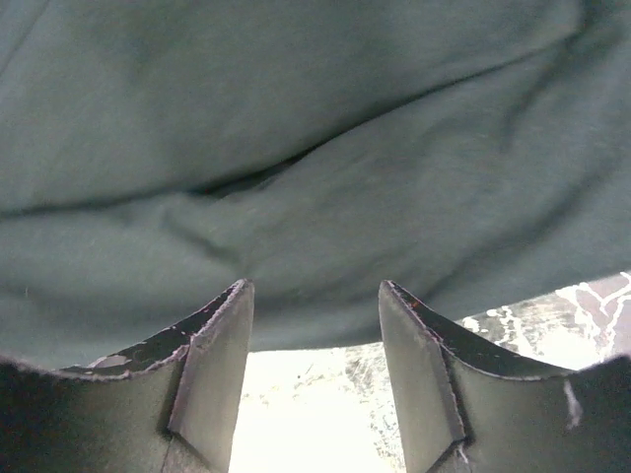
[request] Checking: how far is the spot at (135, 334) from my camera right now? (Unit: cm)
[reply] Approximately 23.7 cm
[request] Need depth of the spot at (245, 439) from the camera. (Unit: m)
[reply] Approximately 0.275 m
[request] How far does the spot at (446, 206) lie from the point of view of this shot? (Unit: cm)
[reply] Approximately 20.4 cm
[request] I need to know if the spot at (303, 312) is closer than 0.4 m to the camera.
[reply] Yes
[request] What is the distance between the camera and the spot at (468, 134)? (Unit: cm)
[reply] Approximately 18.9 cm
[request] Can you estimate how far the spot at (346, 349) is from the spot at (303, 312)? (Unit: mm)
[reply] Approximately 38 mm
